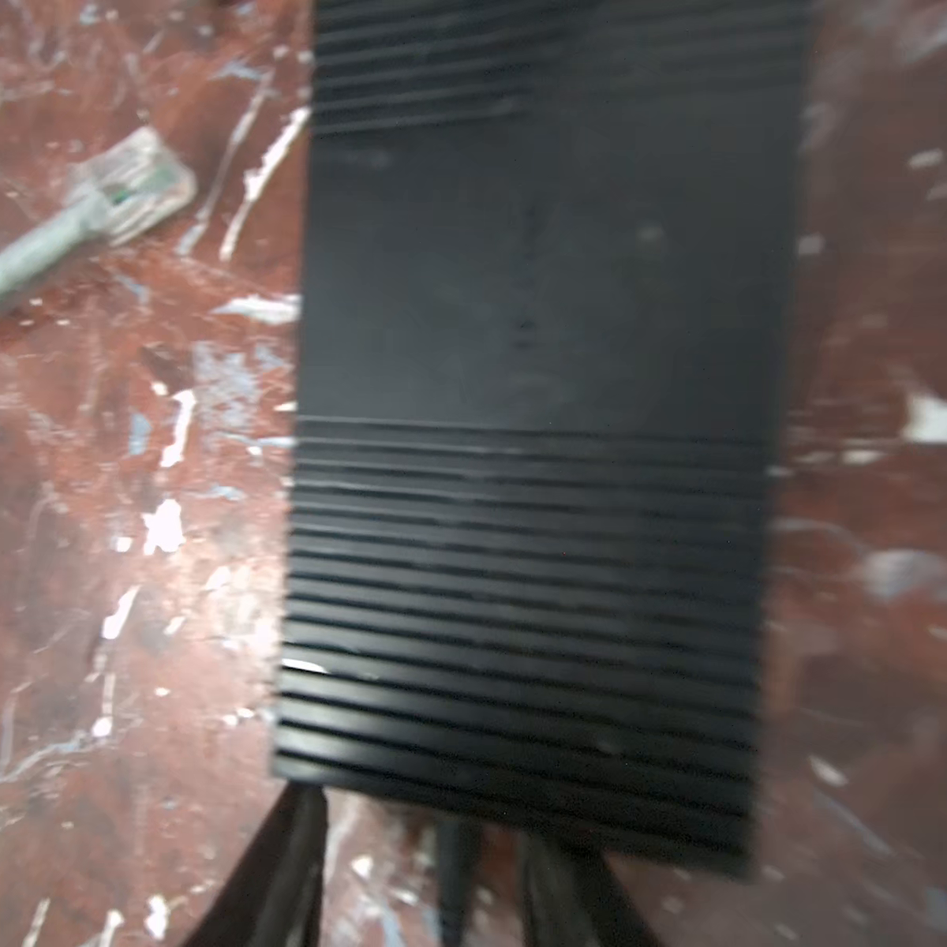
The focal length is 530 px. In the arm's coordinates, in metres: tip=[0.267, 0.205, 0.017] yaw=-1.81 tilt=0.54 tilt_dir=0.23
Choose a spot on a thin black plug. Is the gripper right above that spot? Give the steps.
Thin black plug: at (455, 861)
Going straight down, the gripper lands at: (421, 756)
Offset right in the picture ~ 0.008 m
Offset up in the picture ~ -0.016 m
Picture right, in the arm's axes = (cos(yaw), sin(yaw)) = (cos(-1.81), sin(-1.81)) = (-0.237, -0.972)
Picture up, in the arm's axes = (-sin(yaw), cos(yaw)) = (0.972, -0.237)
Move = offset right * picture right + offset up * picture up = 0.008 * (-0.237, -0.972) + (-0.016) * (0.972, -0.237) = (-0.017, -0.004) m
Target = tip + move = (0.267, 0.205) + (-0.017, -0.004) = (0.250, 0.201) m
Length of the move = sqrt((-0.017)**2 + (-0.004)**2) = 0.017 m
Lined up (within 0.02 m)? 0.017 < 0.02, so yes
